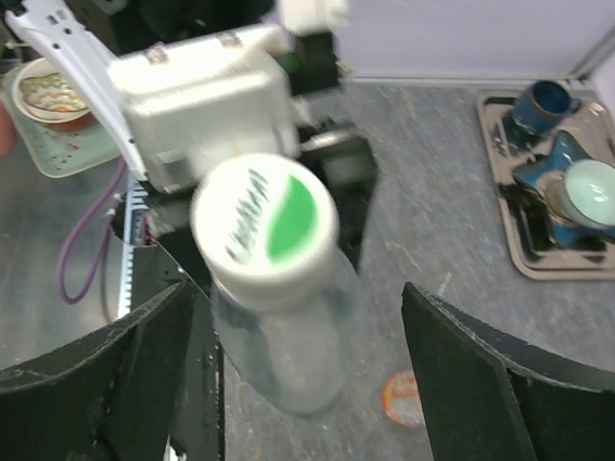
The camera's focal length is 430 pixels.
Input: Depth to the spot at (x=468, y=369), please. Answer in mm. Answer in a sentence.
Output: The spot at (x=468, y=369) sits about 90 mm away.
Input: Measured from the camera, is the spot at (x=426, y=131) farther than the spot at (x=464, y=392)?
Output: yes
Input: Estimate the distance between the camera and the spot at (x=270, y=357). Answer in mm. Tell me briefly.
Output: 124 mm or so.
